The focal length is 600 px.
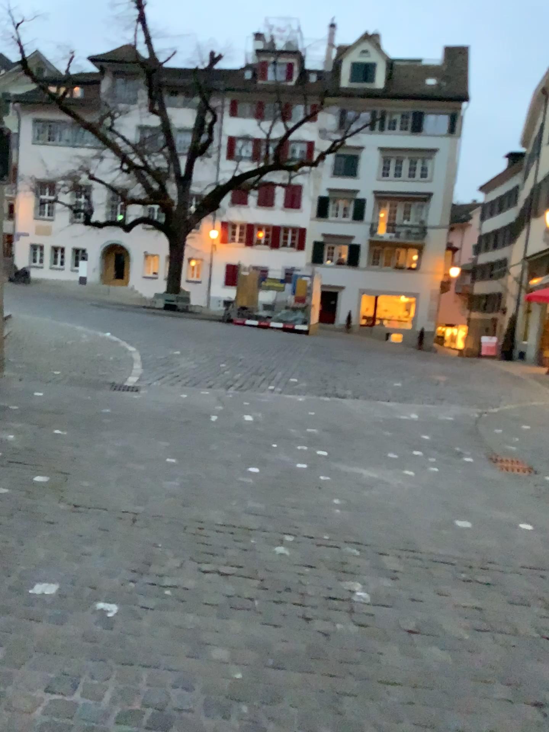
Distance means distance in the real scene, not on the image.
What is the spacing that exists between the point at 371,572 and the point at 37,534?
1.76 metres

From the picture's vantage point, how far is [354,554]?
338 centimetres

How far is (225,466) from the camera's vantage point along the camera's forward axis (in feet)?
15.6

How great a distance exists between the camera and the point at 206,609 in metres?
2.58

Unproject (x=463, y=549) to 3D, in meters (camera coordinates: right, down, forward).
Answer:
(1.16, 1.17, 3.67)

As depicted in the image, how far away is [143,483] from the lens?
4.12 metres

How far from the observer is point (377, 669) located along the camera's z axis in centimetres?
230

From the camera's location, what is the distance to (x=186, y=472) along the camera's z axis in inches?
177

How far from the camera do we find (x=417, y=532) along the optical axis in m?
3.87

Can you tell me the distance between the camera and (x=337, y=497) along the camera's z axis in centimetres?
437

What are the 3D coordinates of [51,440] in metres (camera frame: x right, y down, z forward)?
(-1.78, 0.66, 4.82)

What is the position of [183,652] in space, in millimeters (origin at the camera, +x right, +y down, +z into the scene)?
(-339, 1102, 2250)

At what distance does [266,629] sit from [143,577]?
0.66 m

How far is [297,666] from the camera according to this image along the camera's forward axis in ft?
7.40

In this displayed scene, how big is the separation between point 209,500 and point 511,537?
2.02m

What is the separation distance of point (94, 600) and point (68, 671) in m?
0.49
